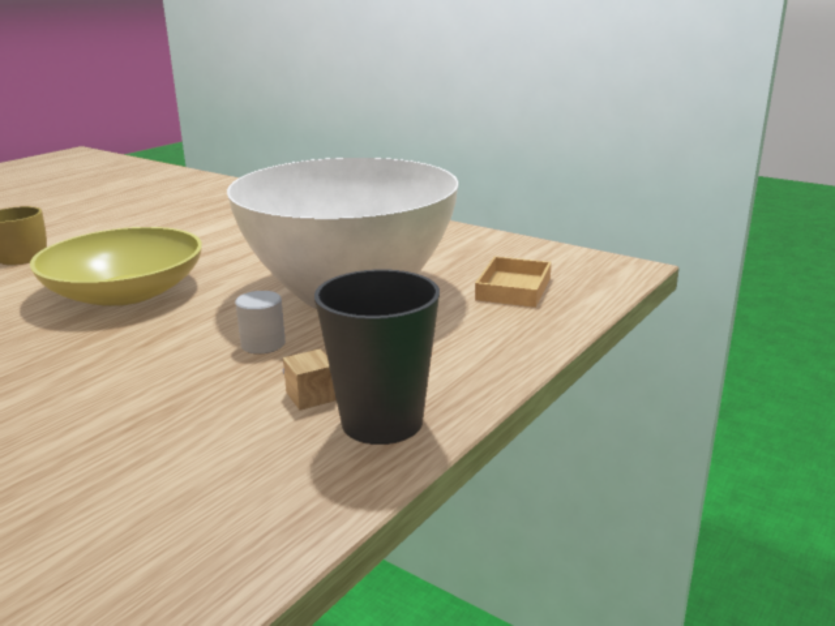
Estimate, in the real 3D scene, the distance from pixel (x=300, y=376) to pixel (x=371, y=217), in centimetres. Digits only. 16.0
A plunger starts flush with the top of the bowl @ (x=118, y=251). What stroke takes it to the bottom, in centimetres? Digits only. 4.1
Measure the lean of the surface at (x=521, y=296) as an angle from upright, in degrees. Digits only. 0
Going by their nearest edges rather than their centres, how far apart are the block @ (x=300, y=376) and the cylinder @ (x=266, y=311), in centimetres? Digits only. 7.3
